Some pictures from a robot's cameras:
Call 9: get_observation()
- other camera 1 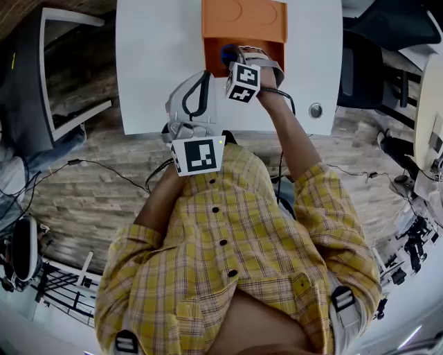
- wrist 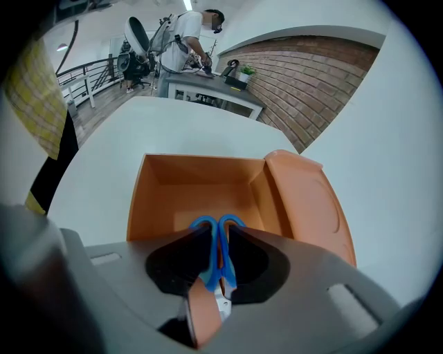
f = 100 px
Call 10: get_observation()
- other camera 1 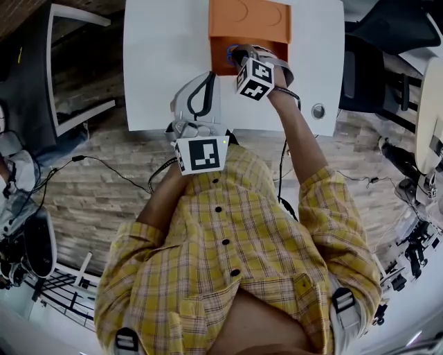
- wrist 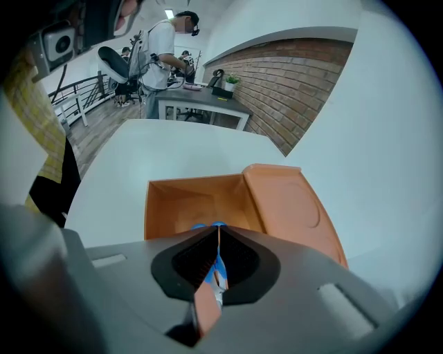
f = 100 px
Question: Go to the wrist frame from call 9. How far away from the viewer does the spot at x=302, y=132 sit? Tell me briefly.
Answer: The spot at x=302, y=132 is at a depth of 50.3 centimetres.

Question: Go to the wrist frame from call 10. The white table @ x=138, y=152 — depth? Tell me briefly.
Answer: The white table @ x=138, y=152 sits 20.5 centimetres from the camera.

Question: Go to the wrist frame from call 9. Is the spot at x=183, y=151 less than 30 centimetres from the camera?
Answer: Yes

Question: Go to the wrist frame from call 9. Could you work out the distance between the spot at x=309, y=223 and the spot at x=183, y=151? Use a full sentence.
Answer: A straight line from the spot at x=309, y=223 to the spot at x=183, y=151 would be 20.5 centimetres long.

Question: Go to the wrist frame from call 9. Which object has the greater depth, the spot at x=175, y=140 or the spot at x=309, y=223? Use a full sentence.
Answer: Comparing the spot at x=309, y=223 and the spot at x=175, y=140, the more distant object is the spot at x=175, y=140.

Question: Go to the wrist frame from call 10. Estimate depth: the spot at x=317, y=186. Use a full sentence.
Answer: From the look of it, the spot at x=317, y=186 is 27.1 centimetres from the camera.

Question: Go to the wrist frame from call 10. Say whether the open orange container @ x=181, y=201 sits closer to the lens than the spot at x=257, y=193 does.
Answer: No

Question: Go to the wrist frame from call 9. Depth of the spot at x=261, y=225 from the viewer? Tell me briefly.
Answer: The depth of the spot at x=261, y=225 is 13.4 centimetres.

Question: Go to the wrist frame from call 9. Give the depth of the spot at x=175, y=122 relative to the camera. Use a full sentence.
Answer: The camera is separated from the spot at x=175, y=122 by 21.5 centimetres.

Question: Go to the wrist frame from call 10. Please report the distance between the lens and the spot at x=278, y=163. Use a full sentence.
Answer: Relative to the camera, the spot at x=278, y=163 sits at a depth of 35.6 centimetres.

